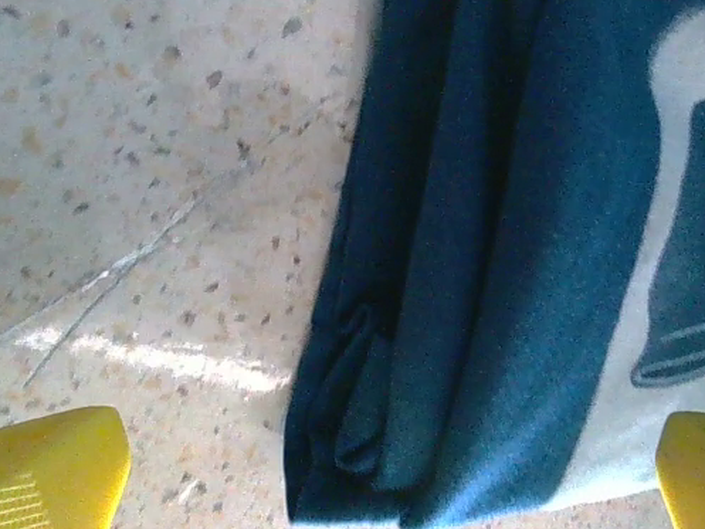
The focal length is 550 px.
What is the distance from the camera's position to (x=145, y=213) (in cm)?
11.4

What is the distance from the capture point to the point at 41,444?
3.13 inches

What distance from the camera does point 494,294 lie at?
12.0 cm

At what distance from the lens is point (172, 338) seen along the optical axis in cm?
12.8

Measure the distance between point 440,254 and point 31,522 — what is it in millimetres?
85

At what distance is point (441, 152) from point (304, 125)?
3.1 cm

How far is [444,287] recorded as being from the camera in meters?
0.123

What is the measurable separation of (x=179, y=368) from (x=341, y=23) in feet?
0.281

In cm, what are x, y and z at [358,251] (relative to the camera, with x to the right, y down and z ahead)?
(0.1, -0.3, 13.4)

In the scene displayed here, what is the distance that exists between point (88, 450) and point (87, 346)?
3.9 centimetres

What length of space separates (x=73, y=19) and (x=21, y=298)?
2.14 inches

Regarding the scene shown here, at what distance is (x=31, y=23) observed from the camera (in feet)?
0.305

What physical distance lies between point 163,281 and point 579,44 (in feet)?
0.331

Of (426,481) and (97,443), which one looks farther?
(426,481)

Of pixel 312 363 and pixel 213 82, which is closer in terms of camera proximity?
pixel 213 82

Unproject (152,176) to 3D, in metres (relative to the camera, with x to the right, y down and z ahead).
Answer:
(-0.040, -0.018, 0.111)

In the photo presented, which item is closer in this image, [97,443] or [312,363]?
[97,443]

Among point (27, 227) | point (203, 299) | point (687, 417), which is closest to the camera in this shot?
point (687, 417)

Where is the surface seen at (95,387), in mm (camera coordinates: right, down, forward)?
(-57, 27, 126)

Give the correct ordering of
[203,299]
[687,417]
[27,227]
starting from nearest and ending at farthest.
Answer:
[687,417] → [27,227] → [203,299]

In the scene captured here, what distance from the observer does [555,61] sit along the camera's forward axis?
0.361 ft

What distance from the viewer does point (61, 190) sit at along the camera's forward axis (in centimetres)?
10.6

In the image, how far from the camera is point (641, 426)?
0.147 metres
